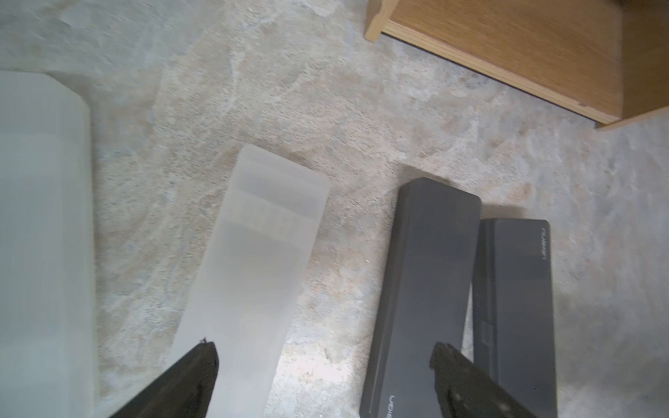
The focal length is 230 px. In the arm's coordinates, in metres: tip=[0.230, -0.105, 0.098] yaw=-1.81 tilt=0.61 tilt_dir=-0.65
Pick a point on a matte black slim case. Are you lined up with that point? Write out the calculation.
Matte black slim case: at (437, 212)
Where the gripper would land if lowered straight down: (300, 302)
Gap right in the image ≈ 0.111 m
Gap up in the image ≈ 0.059 m
Image right, in the arm's axes = (cos(yaw), sin(yaw)) = (cos(-1.81), sin(-1.81)) = (-0.237, -0.972)
Image up, in the arm's axes = (-sin(yaw), cos(yaw)) = (0.972, -0.237)
Move = gap right · image right + gap up · image up = 0.111 · (-0.237, -0.972) + 0.059 · (0.972, -0.237) = (0.031, -0.122) m
Target = tip + move = (0.230, -0.105) + (0.031, -0.122) = (0.261, -0.227) m
Distance to move = √(0.031² + (-0.122)²) = 0.126 m
Lined up (within 0.02 m)? 0.126 ≥ 0.02, so no
